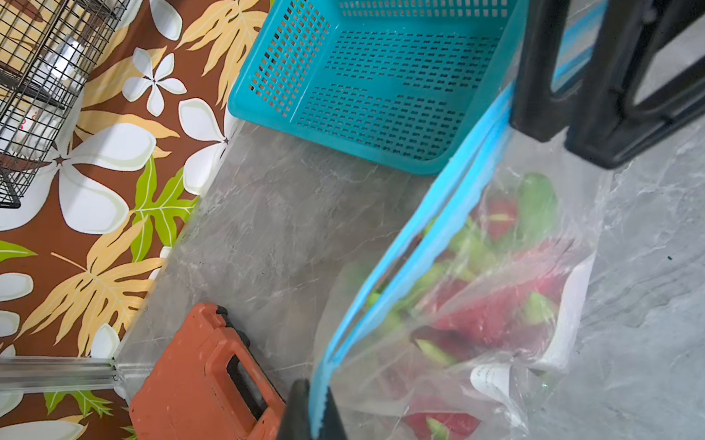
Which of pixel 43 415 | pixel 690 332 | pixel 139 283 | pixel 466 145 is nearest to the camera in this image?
pixel 466 145

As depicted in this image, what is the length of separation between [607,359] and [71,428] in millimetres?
702

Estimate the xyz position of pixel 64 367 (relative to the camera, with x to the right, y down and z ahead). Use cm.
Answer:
(-50.0, 24.0, 54.7)

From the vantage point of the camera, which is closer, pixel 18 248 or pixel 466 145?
pixel 466 145

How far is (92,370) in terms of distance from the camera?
58.3 cm

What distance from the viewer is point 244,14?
58.6cm

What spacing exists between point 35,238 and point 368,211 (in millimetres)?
493

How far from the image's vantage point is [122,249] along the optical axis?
0.572 metres

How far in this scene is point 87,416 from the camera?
1.754ft

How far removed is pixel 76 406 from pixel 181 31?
0.610 meters

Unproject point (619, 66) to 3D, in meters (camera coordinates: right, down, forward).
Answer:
(0.061, -0.034, 0.088)

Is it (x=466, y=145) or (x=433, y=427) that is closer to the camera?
(x=466, y=145)

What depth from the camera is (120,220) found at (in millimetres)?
550

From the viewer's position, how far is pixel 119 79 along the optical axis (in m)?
0.472

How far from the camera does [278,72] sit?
1.728 feet

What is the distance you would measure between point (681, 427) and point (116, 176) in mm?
698

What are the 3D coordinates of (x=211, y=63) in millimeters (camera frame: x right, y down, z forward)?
(-249, -258, 574)

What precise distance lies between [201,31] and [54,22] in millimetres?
290

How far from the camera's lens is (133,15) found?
455 mm

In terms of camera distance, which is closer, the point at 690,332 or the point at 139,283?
the point at 690,332

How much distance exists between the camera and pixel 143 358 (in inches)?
22.35

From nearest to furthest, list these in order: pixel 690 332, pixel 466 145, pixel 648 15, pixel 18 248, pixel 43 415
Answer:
1. pixel 648 15
2. pixel 466 145
3. pixel 690 332
4. pixel 18 248
5. pixel 43 415

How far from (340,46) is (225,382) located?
1.640 feet
